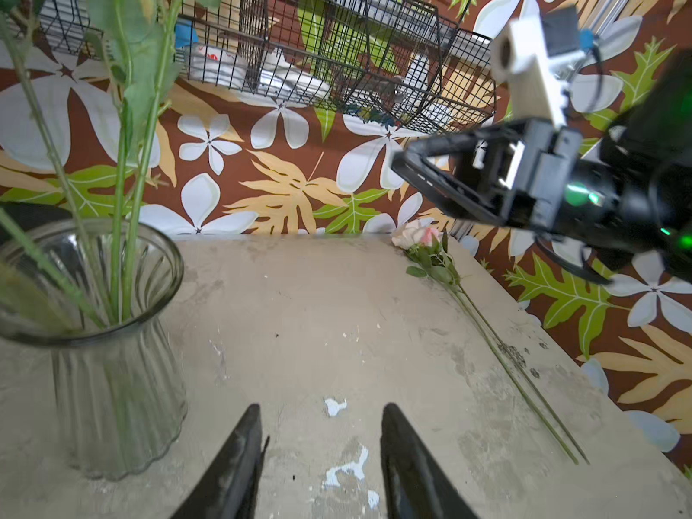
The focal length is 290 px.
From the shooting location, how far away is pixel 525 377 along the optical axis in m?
0.550

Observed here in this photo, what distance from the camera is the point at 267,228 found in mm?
610

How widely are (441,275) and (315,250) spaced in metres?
0.283

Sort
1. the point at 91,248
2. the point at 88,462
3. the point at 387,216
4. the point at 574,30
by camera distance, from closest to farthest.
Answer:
the point at 91,248 → the point at 574,30 → the point at 88,462 → the point at 387,216

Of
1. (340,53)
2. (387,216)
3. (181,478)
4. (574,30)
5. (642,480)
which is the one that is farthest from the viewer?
(387,216)

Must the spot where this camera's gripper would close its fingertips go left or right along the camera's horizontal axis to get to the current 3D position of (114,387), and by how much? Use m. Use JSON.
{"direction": "left", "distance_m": 0.155}

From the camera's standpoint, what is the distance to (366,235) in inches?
29.11

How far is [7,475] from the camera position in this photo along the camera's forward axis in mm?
227

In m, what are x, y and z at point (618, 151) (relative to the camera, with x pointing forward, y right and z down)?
(0.231, 0.200, -0.075)

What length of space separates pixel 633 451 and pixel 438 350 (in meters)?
0.338

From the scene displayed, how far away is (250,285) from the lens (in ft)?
1.552

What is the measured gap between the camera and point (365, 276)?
598mm

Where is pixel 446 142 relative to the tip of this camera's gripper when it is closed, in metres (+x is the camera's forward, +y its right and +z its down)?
(0.110, 0.076, -0.125)

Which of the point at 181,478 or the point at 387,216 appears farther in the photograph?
the point at 387,216

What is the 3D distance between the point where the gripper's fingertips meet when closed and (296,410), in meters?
0.296

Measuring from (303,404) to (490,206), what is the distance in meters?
0.303

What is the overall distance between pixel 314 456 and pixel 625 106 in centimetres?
80.1

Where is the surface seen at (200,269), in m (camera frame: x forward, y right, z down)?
(0.459, -0.240, 0.016)

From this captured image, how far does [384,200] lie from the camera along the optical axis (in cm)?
70.9

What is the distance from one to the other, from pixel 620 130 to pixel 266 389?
0.412 m

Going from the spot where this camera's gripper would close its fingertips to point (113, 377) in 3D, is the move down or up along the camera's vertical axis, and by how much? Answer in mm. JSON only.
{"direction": "down", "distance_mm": 25}

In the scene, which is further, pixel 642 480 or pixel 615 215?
pixel 642 480

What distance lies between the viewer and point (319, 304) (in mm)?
497

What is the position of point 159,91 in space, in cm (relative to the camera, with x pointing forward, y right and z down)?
(18.5, -12.6, -10.6)

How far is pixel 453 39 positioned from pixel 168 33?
0.457m

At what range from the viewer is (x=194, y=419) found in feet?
1.016

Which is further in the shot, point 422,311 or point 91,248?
point 422,311
